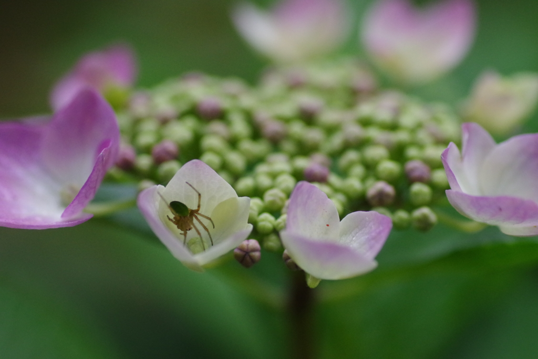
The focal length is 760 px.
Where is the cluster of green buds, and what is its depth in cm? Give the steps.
Location: (296, 142)
Edges: (121, 126), (457, 140)
Size in pixels = √((457 − 121)² + (140 − 126)²) = 336 px
Physical size ≈ 6.8 cm
Distance from the camera = focal length × physical size ÷ size in pixels = 760 × 6.8 ÷ 336 = 15.4 cm
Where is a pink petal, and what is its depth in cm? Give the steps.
Location: (80, 137)
Edges: (58, 180), (101, 96)
Size in pixels = √((101 − 58)² + (180 − 96)²) = 94 px
Physical size ≈ 1.6 cm
Distance from the camera = focal length × physical size ÷ size in pixels = 760 × 1.6 ÷ 94 = 12.9 cm
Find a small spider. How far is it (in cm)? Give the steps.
Location: (187, 217)
Edges: (159, 193), (211, 245)
Size in pixels = √((211 − 159)² + (245 − 193)²) = 74 px
Physical size ≈ 1.1 cm
Distance from the camera = focal length × physical size ÷ size in pixels = 760 × 1.1 ÷ 74 = 11.3 cm
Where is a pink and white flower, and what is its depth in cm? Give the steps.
Location: (209, 207)
Edges: (144, 190), (245, 237)
Size in pixels = √((245 − 144)² + (237 − 190)²) = 111 px
Physical size ≈ 1.7 cm
Distance from the camera = focal length × physical size ÷ size in pixels = 760 × 1.7 ÷ 111 = 11.6 cm
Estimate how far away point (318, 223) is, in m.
0.114
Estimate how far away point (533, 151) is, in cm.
12.4
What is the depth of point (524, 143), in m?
0.125
